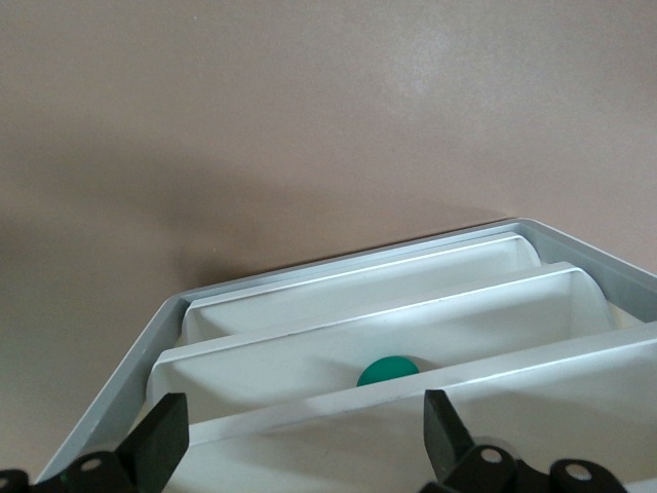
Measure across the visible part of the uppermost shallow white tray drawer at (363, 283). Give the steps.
True size ~ 25.9 cm
Edges: (183, 324), (532, 246)
Size in the image = sqrt((532 - 183)**2 + (324 - 246)**2) = 358 px
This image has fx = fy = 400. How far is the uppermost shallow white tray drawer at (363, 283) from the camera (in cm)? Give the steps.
Depth = focal length * true size / size in the image = 400 * 25.9 / 358 = 28.9 cm
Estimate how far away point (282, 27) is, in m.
0.258
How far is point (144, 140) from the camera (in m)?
0.276
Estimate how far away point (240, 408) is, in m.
0.244
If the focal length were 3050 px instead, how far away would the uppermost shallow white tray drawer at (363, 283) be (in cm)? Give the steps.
Depth = focal length * true size / size in the image = 3050 * 25.9 / 358 = 220.7 cm
